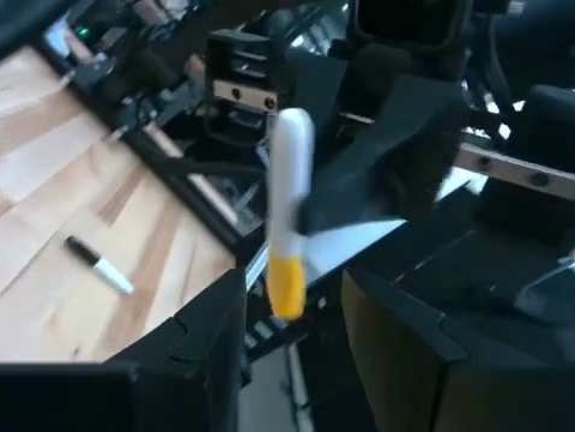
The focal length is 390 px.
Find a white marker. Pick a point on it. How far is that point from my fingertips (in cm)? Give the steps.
Where the fingertips would meet: at (298, 287), depth ≈ 11.0 cm
White marker: at (85, 253), depth ≈ 40.0 cm
Forward = object depth − fingertip depth = 40.0 − 11.0 = 29.0 cm
Right of the fingertips ≈ -19.3 cm
Down from the fingertips ≈ 1.6 cm
Total distance = √(forward² + right² + down²) = √(29.0² + (-19.3)² + 1.6²) = 34.9 cm
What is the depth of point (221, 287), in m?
0.090
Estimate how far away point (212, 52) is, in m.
0.204
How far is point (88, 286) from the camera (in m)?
0.389
